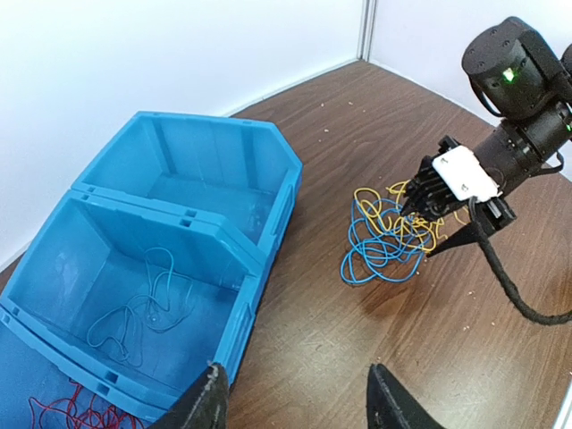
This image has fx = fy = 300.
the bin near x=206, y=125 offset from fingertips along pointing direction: 30 centimeters
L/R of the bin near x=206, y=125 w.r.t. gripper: left
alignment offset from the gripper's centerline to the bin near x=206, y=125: left: 11 centimeters; up: 5 centimeters
